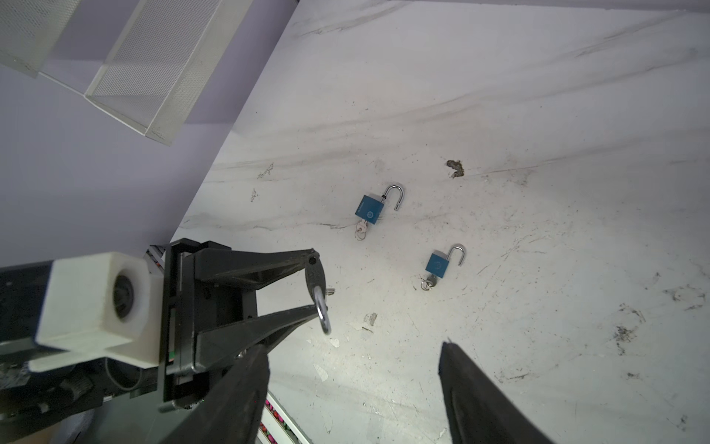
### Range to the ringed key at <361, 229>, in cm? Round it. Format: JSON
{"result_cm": 41}

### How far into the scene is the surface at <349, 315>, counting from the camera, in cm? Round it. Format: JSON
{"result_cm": 38}

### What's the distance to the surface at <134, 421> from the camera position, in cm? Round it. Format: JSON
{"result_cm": 50}

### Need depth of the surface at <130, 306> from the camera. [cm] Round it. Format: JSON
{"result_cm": 12}

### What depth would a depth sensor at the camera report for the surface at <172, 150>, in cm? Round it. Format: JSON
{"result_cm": 58}

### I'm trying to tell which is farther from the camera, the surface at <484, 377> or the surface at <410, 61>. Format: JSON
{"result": "surface at <410, 61>"}

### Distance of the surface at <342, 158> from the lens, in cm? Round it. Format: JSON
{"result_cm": 46}

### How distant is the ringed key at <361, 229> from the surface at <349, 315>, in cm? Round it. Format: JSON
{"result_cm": 13}

